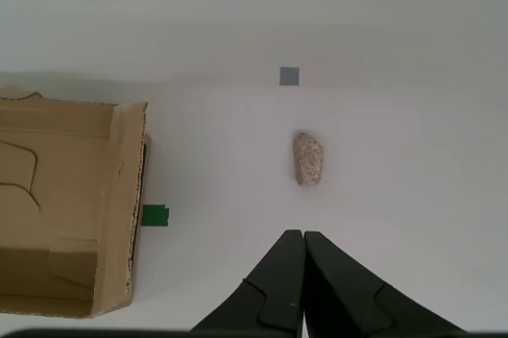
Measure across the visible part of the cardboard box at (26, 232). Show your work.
True size ≈ 22.8 cm
Opposite edges: (21, 312), (37, 93)
Size in the image = √((37 − 21)² + (312 − 93)²) = 220 px
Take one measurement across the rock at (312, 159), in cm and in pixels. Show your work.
True size ≈ 3.3 cm
Opposite edges: (295, 159), (322, 159)
Size in the image = 322 − 295 = 27 px
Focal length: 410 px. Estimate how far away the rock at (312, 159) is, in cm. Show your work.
Distance = focal length × true size / size in the image = 410 × 3.3 / 27 = 50.1 cm
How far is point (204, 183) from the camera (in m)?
0.496
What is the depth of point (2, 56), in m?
0.526
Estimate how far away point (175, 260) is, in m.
0.476
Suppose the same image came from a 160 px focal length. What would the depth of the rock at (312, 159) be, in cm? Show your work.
Distance = focal length × true size / size in the image = 160 × 3.3 / 27 = 19.6 cm
